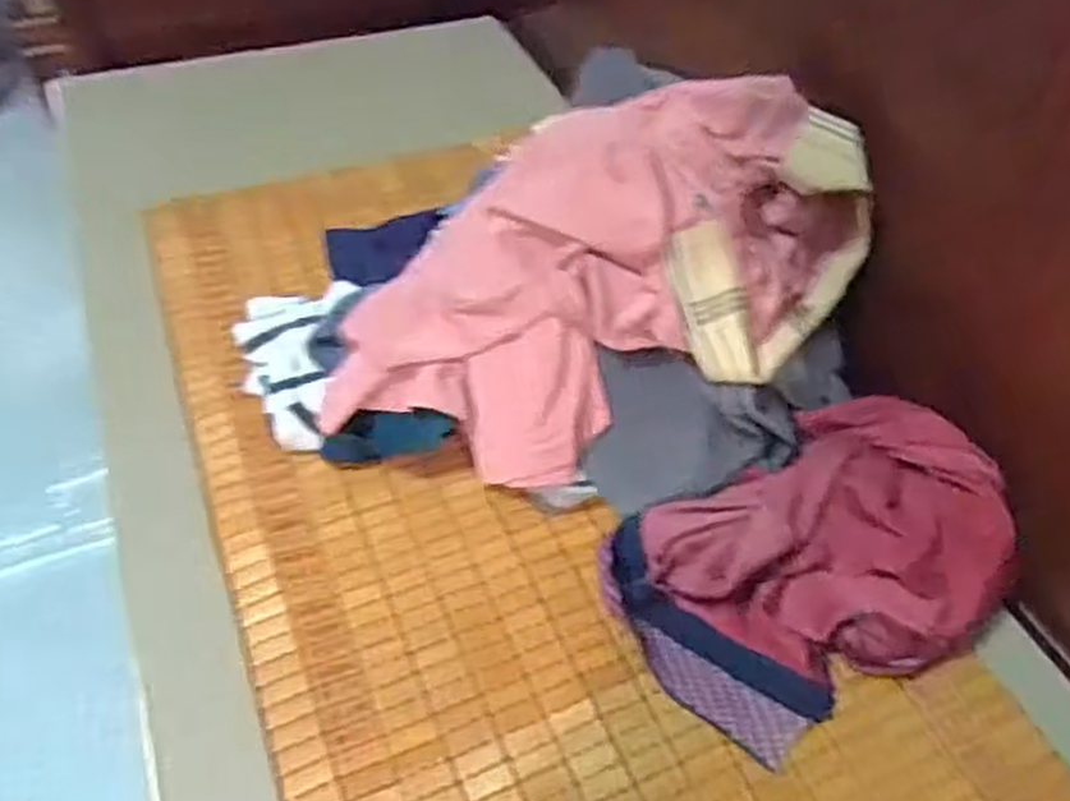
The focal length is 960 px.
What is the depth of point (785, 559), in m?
0.64
